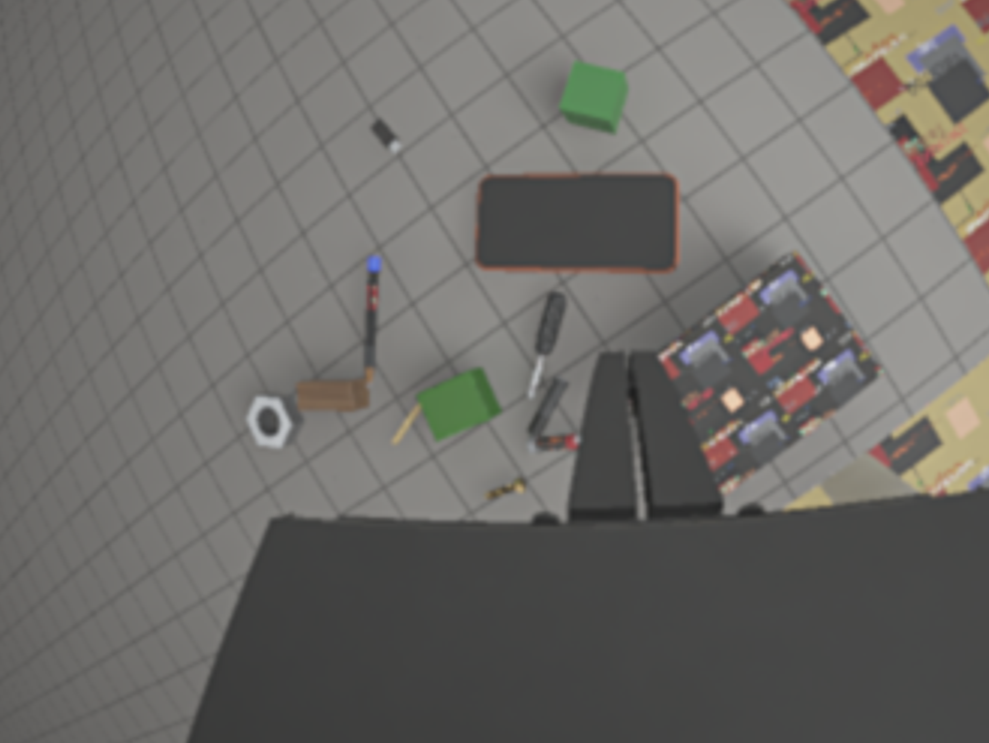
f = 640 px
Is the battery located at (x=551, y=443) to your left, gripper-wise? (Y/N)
Y
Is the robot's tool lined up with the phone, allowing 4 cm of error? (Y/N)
N
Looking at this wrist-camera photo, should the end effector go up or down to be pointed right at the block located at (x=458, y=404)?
down
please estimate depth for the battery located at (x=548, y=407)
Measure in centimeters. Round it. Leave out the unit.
43
